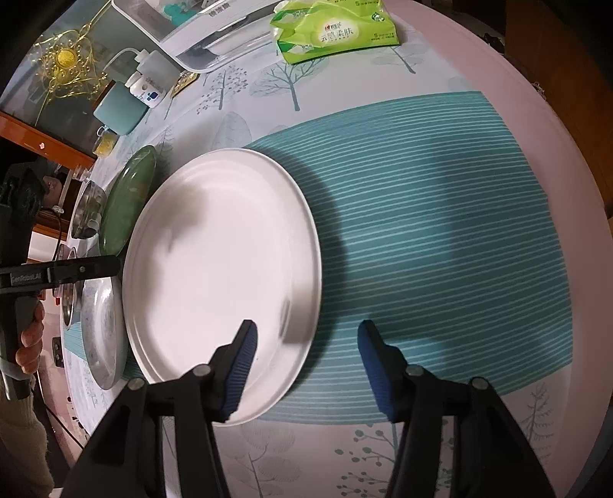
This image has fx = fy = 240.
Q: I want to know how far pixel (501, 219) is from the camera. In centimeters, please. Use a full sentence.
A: The z-distance from the camera to pixel (501, 219) is 10.8 cm.
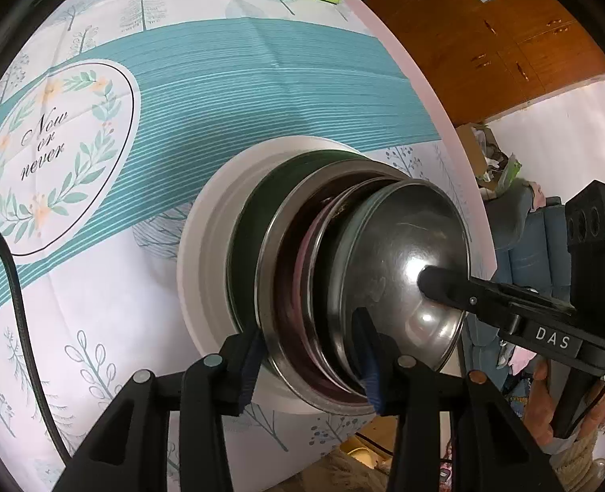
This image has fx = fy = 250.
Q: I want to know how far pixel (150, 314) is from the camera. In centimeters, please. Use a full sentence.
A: The z-distance from the camera to pixel (150, 314) is 13.8 cm.
